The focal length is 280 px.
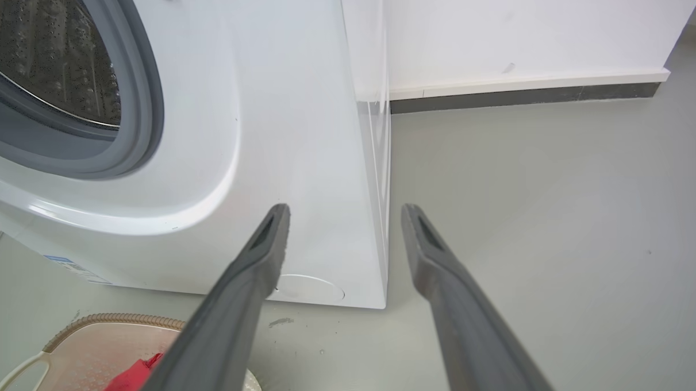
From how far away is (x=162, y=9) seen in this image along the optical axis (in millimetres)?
165

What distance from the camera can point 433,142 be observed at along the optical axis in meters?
0.738

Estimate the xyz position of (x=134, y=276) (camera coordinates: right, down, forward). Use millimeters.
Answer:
(-377, 143, 480)

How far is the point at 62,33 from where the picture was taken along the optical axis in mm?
462

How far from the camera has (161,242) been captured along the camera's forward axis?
1.166ft

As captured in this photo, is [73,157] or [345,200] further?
[73,157]

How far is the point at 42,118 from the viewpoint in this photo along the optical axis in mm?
329

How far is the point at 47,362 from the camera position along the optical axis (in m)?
0.338

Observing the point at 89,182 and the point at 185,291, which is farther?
the point at 185,291

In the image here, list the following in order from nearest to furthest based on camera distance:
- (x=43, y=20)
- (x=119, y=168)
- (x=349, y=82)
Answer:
(x=349, y=82) → (x=119, y=168) → (x=43, y=20)

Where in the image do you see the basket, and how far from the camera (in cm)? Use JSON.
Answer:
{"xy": [89, 348], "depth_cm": 37.9}

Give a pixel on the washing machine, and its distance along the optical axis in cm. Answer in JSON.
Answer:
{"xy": [296, 107], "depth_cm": 18.5}

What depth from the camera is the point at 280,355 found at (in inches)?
17.50

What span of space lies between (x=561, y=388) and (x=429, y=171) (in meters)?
0.447

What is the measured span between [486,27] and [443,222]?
1.547ft

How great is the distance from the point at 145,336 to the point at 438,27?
831mm

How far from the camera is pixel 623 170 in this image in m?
0.582

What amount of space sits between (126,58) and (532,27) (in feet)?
2.576

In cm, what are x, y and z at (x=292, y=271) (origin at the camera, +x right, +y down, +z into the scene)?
(-7.5, 10.1, 37.7)
